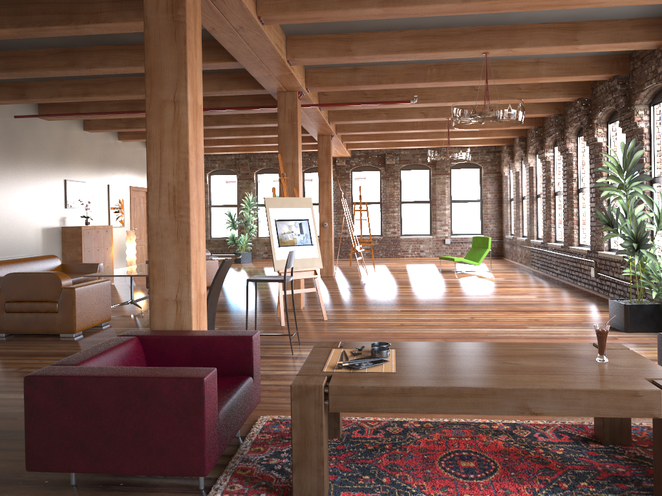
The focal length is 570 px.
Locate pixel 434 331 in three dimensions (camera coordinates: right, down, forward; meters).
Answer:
(1.16, 1.23, 6.39)

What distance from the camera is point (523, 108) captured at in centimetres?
626

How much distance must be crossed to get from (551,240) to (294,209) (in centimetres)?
678

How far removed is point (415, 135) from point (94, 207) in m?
7.37

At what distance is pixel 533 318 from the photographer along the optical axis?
7071 mm

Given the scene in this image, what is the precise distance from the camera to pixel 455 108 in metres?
6.38

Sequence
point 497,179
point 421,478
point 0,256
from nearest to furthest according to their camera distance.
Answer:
point 421,478 → point 0,256 → point 497,179

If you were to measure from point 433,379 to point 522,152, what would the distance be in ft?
38.7

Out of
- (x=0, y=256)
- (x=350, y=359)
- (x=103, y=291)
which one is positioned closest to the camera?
(x=350, y=359)

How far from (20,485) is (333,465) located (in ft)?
5.09

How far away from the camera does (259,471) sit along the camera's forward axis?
289 centimetres

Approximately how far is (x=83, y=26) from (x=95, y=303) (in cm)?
321

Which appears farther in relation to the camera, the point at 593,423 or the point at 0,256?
the point at 0,256

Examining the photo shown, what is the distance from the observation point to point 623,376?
260cm

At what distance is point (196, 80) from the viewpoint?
3.85 meters

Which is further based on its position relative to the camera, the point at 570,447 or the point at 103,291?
the point at 103,291

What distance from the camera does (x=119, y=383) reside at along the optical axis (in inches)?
102

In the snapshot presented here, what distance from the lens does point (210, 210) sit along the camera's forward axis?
1786cm

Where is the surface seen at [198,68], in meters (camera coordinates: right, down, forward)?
(-0.90, -1.04, 3.90)

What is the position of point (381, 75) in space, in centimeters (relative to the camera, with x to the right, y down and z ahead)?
(69, -203, 793)

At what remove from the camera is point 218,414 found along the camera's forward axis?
2.75 m

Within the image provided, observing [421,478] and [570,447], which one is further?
[570,447]

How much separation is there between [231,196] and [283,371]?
13.4 m
